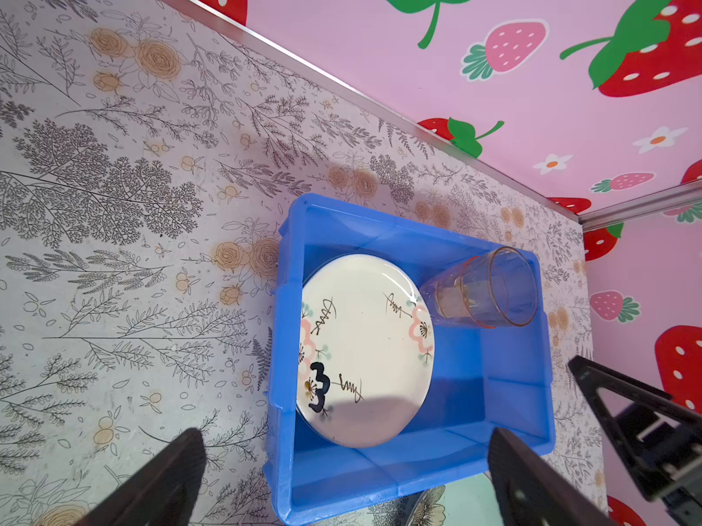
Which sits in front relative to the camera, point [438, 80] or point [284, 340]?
point [284, 340]
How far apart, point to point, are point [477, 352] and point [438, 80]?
0.389 metres
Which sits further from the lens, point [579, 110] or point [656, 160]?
point [656, 160]
